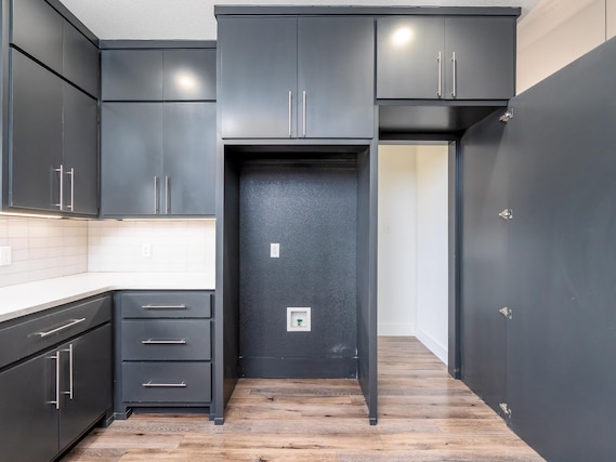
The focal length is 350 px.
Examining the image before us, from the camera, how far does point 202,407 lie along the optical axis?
2241 millimetres

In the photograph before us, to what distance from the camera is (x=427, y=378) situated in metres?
2.83

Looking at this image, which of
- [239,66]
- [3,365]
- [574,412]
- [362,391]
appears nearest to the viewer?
[3,365]

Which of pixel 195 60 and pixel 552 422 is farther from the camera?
pixel 195 60

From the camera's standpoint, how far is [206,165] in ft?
8.07

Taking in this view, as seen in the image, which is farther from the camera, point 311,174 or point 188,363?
point 311,174

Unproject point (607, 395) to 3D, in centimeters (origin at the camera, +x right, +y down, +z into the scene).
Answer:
(124, 68, 146)

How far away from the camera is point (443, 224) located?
10.4 feet

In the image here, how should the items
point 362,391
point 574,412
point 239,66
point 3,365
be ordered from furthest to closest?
1. point 362,391
2. point 239,66
3. point 574,412
4. point 3,365

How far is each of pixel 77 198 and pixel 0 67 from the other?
81 centimetres

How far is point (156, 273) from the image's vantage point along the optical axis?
276 centimetres

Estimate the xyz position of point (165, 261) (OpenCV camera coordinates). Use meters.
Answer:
(-1.15, 0.24, 2.78)

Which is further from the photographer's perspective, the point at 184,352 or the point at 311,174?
the point at 311,174

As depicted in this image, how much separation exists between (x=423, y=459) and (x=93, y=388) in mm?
1860

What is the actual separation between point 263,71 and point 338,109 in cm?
52

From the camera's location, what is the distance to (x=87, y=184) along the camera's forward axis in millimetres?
2303

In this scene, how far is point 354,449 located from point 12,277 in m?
2.27

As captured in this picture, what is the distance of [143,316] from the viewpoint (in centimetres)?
217

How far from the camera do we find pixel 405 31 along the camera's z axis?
2.14m

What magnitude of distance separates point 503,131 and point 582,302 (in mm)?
1125

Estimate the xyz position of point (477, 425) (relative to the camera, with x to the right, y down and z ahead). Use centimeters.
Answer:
(105, 121, 216)

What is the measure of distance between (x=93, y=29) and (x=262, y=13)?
117cm

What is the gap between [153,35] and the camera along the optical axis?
237 cm
